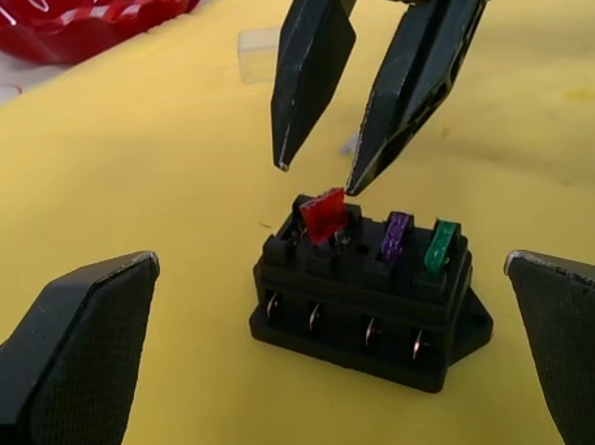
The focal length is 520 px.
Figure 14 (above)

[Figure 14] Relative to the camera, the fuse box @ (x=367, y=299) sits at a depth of 15 cm.
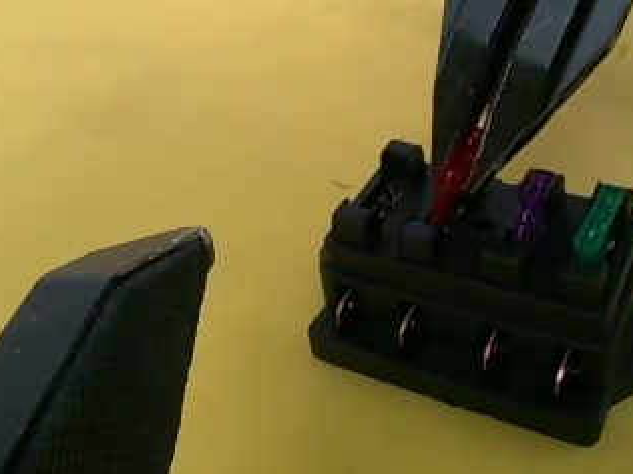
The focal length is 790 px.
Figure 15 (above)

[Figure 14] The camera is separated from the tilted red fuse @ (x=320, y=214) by 16 cm.
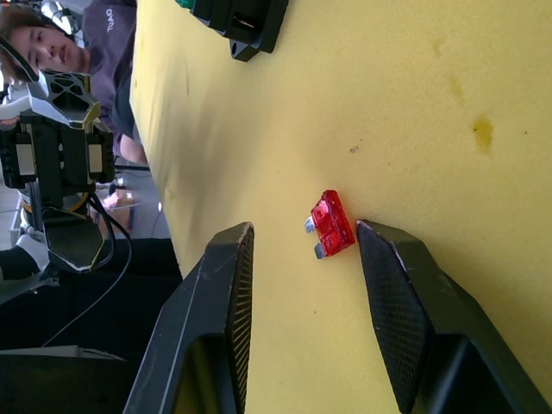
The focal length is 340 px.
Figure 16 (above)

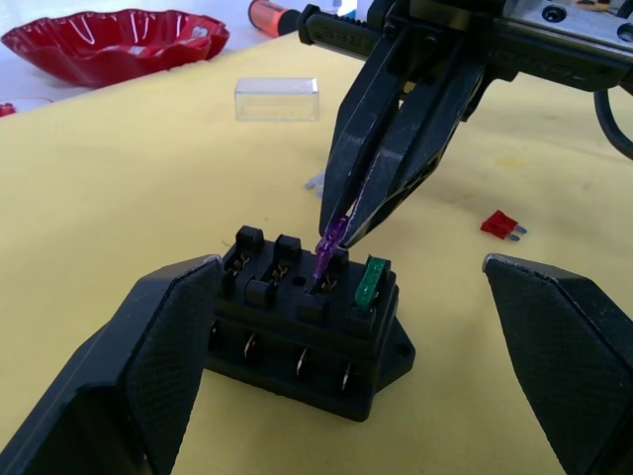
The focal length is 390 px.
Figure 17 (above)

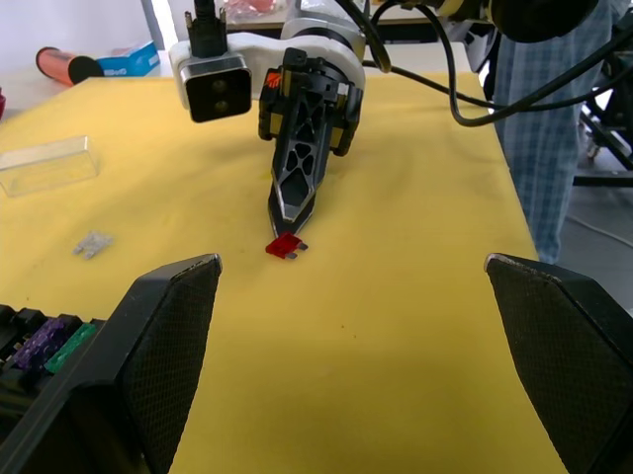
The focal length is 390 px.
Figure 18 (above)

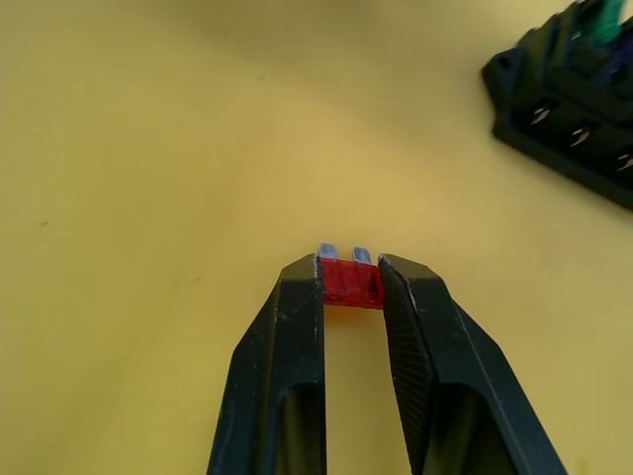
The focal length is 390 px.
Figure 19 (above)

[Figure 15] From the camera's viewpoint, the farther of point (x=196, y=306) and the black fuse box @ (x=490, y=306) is the black fuse box @ (x=490, y=306).
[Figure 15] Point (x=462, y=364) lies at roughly 16 cm from the camera.
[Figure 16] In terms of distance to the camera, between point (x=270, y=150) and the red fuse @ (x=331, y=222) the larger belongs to point (x=270, y=150).
